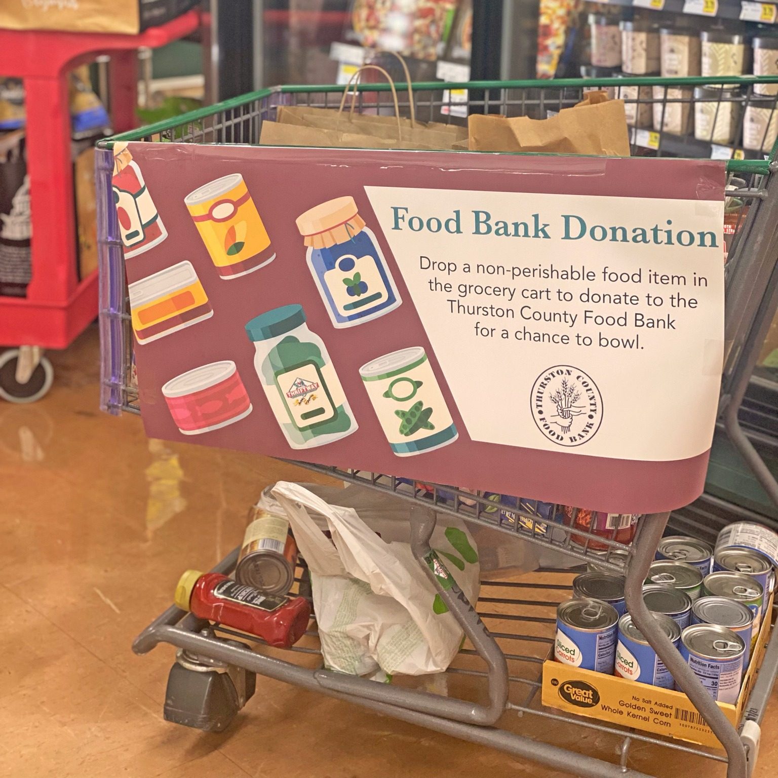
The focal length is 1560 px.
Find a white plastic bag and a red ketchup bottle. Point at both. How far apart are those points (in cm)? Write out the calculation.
White plastic bag: at (378, 589), depth: about 220.7 cm
Red ketchup bottle: at (243, 608), depth: about 232.6 cm
Difference across the image: about 20.6 cm
Depth difference = 232.6 - 220.7 = 11.9 cm
Total distance = sqrt(difference across the image^2 + depth difference^2) = sqrt(20.6^2 + 11.9^2) = 23.8 cm
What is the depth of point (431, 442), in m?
1.987
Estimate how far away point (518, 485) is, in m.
1.958
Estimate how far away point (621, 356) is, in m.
1.854
